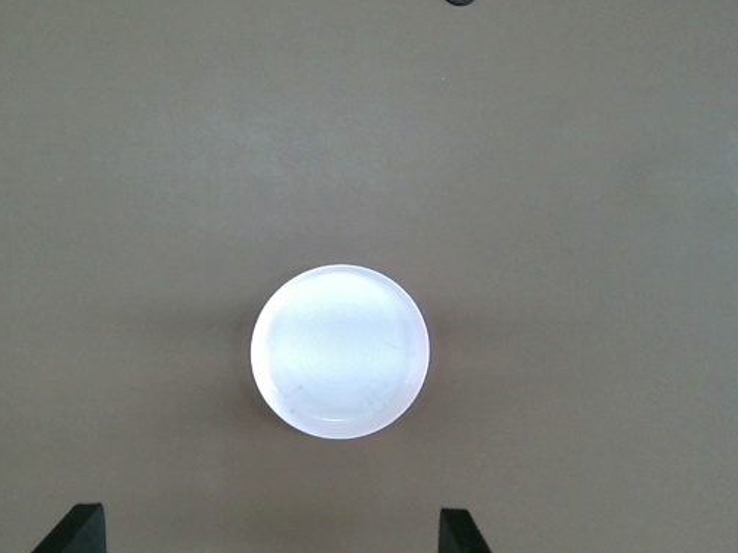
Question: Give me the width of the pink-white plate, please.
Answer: 7.3 inches

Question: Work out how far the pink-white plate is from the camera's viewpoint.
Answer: 23.7 inches

